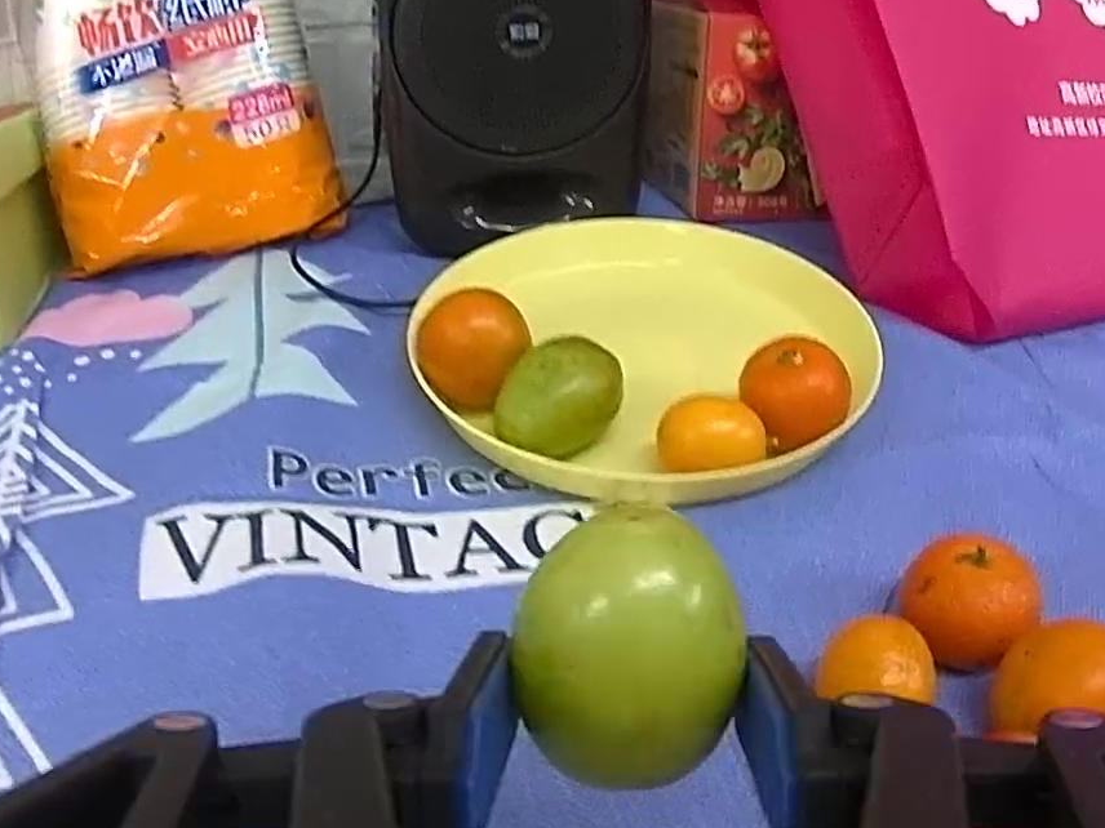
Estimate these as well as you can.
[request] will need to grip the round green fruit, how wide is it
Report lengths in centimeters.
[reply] The span of the round green fruit from edge to edge is 3.5 cm.
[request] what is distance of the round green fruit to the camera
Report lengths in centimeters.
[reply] The round green fruit has a depth from the camera of 12.9 cm.
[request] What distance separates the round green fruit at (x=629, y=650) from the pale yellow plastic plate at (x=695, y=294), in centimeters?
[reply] Measured point to point, the round green fruit and the pale yellow plastic plate are 31.5 cm apart.
